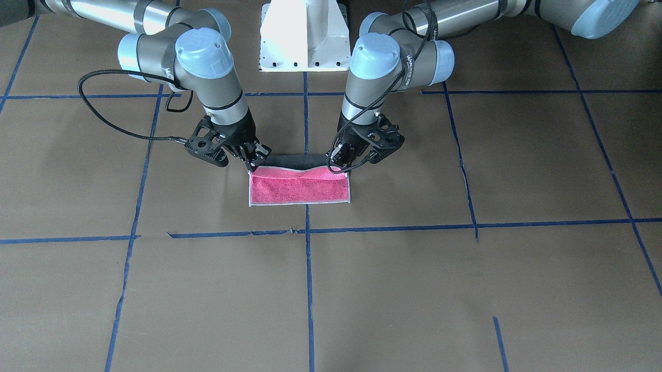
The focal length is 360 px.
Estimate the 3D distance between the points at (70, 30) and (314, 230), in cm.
95.7
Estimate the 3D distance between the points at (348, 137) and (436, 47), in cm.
22.7
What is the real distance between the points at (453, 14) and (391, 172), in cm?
37.5
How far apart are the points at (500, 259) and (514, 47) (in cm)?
69.1
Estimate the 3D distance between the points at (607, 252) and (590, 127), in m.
0.362
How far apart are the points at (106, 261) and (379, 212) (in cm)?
62.6
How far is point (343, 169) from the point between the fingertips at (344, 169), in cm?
2.0
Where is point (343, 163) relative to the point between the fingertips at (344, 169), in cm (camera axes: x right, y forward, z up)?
-0.3, -6.2, 1.0
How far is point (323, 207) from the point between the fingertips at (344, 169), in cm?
10.4
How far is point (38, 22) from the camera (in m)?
1.059
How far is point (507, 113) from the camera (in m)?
1.005
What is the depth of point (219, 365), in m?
0.715
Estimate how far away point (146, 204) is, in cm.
84.5
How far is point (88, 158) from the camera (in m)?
0.883
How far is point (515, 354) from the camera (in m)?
0.746
